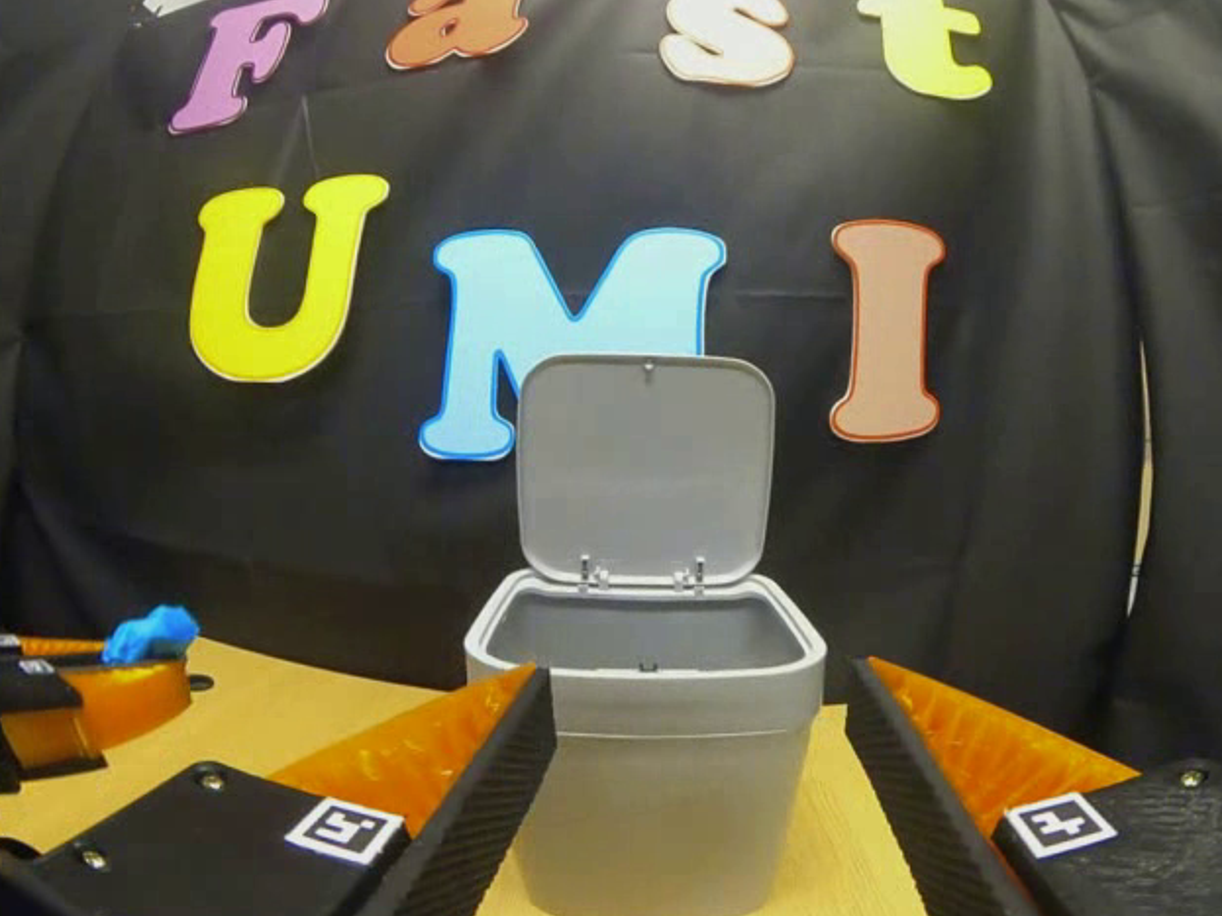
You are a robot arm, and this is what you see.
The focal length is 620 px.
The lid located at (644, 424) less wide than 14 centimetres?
no

